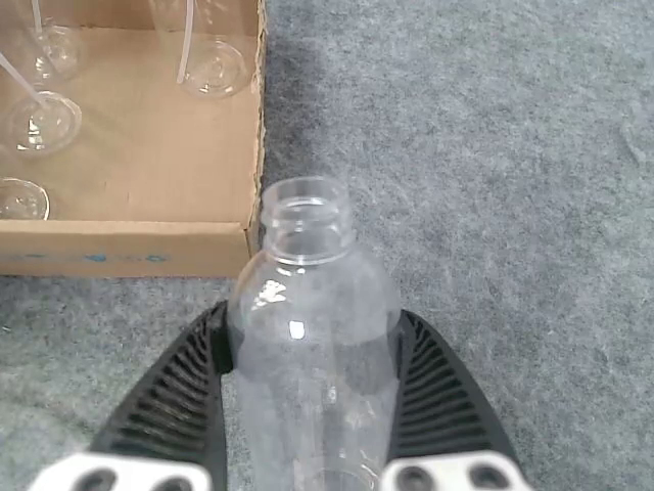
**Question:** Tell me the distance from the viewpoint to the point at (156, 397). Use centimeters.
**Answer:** 9.6

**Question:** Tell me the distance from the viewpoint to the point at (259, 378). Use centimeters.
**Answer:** 12.4

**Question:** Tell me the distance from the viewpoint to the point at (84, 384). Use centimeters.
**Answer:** 19.9

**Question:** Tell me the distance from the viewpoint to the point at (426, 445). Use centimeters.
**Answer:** 8.5

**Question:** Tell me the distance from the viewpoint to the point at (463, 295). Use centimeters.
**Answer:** 22.5

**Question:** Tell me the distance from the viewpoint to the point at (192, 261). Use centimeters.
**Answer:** 19.6

